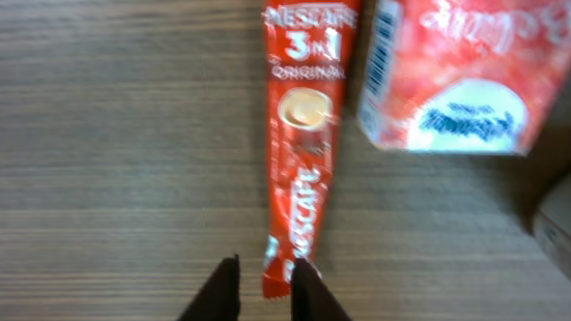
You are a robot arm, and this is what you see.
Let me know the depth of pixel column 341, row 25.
around 109 millimetres
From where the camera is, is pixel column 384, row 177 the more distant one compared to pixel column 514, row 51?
yep
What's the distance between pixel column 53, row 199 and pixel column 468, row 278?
around 222 millimetres
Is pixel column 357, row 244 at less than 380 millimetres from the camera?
yep
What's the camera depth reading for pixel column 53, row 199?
around 159 millimetres
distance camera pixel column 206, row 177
around 154 millimetres
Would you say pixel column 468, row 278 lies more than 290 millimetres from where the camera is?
nope
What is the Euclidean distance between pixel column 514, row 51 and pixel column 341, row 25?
around 50 millimetres
